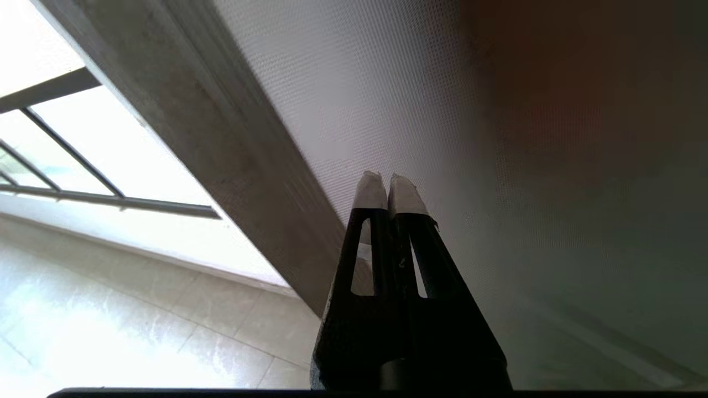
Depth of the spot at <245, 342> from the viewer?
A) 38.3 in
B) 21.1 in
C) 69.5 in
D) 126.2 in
C) 69.5 in
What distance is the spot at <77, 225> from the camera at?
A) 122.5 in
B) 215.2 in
A) 122.5 in
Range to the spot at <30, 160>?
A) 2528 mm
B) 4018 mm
A) 2528 mm
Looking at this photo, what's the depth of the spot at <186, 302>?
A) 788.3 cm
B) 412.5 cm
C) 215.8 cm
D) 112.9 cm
C) 215.8 cm
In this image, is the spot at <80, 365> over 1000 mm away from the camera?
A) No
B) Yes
B) Yes
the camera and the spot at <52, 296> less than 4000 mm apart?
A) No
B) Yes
B) Yes
